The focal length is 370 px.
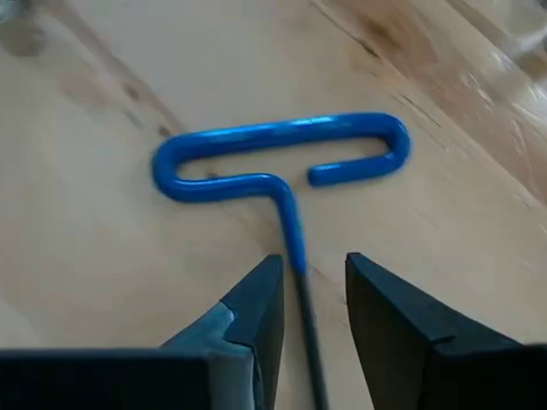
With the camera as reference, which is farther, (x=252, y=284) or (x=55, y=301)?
(x=55, y=301)

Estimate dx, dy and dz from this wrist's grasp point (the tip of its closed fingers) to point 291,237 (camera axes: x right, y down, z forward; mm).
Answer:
(-6, -6, 37)

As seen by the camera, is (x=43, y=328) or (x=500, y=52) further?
(x=500, y=52)

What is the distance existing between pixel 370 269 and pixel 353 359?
0.228ft

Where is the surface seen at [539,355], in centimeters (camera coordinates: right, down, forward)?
(2.6, 1.5, 3.5)

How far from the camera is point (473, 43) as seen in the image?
16.8 cm

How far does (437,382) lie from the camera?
0.055 meters

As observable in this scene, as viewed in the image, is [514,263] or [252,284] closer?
[252,284]

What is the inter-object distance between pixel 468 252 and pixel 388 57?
0.303 ft

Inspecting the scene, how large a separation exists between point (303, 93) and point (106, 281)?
4.33 inches

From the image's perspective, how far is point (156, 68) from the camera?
0.155 m

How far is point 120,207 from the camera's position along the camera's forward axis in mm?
146

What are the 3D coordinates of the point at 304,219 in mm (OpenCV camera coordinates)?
(13, 6, 150)

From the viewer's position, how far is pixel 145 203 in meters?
0.147

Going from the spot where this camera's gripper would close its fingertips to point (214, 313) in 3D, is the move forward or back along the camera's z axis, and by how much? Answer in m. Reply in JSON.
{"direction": "back", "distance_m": 0.040}

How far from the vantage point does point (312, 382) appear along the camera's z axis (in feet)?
0.462

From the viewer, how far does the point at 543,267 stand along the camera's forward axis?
0.506 ft

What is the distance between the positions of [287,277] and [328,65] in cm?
9.3

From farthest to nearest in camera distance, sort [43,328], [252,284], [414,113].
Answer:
[414,113], [43,328], [252,284]

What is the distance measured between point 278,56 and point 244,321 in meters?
0.127

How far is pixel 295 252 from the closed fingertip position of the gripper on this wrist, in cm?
3.7

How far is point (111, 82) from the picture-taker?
0.153 metres

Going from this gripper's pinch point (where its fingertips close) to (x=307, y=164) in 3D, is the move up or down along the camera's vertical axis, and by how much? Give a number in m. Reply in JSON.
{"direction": "up", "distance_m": 0.036}

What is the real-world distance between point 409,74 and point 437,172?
0.150ft

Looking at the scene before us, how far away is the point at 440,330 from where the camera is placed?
0.201ft

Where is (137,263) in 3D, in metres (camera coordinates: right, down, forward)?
(-0.052, 0.023, 0.143)

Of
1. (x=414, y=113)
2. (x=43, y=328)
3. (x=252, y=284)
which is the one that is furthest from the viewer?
(x=414, y=113)
